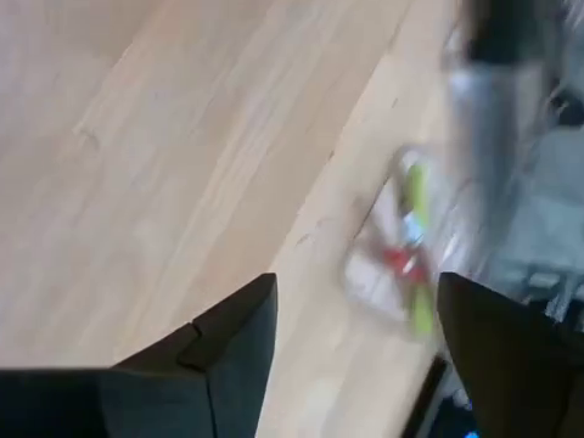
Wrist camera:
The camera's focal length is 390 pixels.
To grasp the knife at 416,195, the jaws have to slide right.
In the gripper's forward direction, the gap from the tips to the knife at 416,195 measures 24cm.
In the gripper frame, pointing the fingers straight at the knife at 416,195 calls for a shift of 8cm to the right and 4cm down.
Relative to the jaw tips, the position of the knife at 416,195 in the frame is higher.
